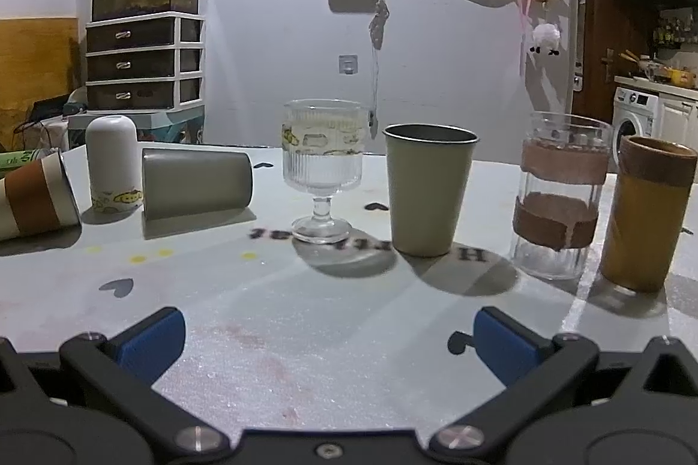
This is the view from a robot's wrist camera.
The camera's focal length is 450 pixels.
<question>Before I pick it up, is the beige cup seen at [429, 195] wider than 10 centimetres?</question>
<answer>No.</answer>
<question>Give an estimate of the overall length of the beige cup seen at [429, 195]. Answer in centimetres. Write numbers in words.</question>
<answer>Twelve centimetres.</answer>
<question>Tell me the distance between the brown cup seen at [648, 213] and the beige cup seen at [429, 195]. Answer in centimetres. Write numbers in words.</question>
<answer>Eighteen centimetres.</answer>
<question>From this vantage point, how far off is the brown cup seen at [648, 213] in centimetres? Write numbers in words.</question>
<answer>Twenty-nine centimetres.</answer>
